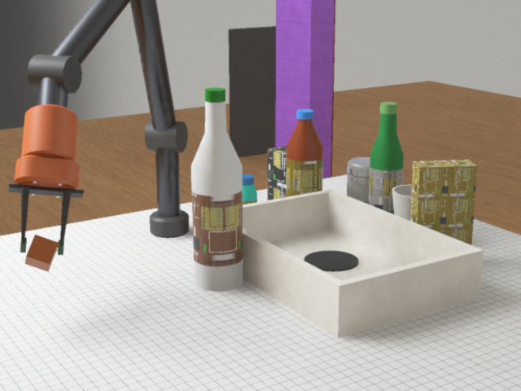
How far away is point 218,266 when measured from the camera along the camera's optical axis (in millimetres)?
1295

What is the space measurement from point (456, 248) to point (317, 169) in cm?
35.9

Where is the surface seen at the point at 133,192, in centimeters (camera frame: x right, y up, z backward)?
(-62.5, 1.4, -424.0)

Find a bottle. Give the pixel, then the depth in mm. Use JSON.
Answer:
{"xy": [216, 203], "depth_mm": 1267}

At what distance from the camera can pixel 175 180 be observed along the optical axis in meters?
1.531

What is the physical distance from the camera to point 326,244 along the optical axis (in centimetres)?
149.8

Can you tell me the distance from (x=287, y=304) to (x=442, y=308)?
222mm

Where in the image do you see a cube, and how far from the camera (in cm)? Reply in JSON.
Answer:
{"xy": [41, 252], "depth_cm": 115.4}

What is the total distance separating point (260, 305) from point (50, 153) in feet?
1.206

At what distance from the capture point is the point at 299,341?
1.141 metres

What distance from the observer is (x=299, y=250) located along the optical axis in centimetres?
147.0

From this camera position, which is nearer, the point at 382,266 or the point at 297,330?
the point at 297,330

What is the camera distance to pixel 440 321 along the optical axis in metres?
1.201

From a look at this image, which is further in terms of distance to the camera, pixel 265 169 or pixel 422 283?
pixel 265 169

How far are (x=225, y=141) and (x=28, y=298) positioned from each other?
1.225ft

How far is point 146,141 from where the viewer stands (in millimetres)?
1510

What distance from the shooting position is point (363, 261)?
1.421 meters

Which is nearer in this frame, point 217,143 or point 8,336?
point 8,336

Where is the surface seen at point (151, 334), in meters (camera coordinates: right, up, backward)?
(-0.146, -0.187, -1.164)
